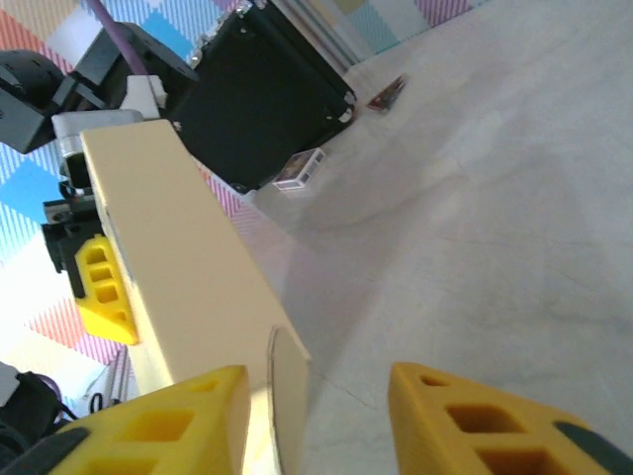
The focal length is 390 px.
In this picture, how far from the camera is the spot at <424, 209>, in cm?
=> 30.5 cm
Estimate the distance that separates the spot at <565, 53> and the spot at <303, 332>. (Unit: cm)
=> 29.8 cm
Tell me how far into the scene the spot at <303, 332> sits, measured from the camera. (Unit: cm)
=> 32.4 cm
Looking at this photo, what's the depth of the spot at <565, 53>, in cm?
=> 29.2 cm
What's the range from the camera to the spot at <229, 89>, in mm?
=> 558 mm
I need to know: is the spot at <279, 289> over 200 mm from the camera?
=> yes
